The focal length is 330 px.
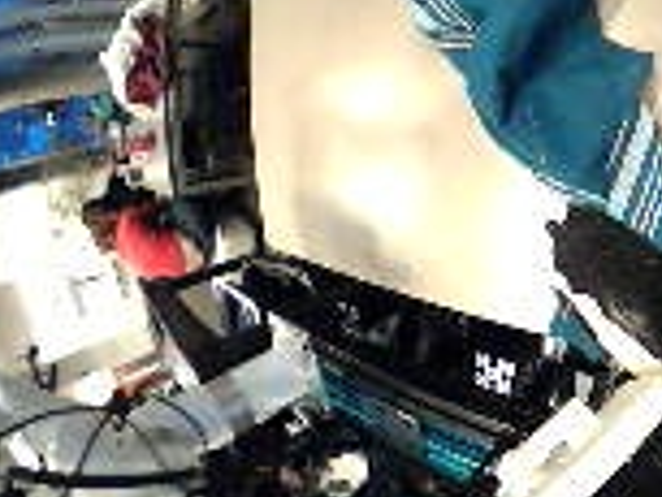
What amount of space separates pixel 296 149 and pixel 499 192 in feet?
1.135

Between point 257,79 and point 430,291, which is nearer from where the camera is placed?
point 430,291

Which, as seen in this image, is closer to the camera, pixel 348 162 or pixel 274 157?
pixel 348 162

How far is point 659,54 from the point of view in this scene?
0.126m

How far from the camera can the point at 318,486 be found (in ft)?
1.871

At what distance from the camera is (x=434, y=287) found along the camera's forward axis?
36.8 cm

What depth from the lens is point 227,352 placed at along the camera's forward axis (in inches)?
30.52

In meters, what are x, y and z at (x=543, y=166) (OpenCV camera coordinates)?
(0.131, -0.053, 0.173)

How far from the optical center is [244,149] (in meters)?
1.977

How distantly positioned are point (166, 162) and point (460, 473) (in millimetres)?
1473

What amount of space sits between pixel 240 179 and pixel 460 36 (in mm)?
1346

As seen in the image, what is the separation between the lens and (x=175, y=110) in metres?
1.254

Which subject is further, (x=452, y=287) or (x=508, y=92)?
(x=452, y=287)

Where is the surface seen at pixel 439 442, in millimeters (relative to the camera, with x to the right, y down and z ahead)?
(118, 253, 373)

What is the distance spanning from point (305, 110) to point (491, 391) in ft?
1.503

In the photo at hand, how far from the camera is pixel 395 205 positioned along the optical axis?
38.2 centimetres

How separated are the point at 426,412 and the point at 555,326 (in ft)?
0.640

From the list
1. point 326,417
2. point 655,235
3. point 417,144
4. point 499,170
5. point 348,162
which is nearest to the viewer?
point 655,235

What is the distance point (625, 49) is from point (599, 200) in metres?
0.112

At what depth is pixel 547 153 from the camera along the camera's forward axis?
0.162 m

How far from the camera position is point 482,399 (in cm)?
31.9

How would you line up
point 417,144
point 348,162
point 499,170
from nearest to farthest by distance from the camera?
point 499,170, point 417,144, point 348,162

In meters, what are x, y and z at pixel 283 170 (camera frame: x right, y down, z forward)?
(-0.085, -0.129, 0.568)
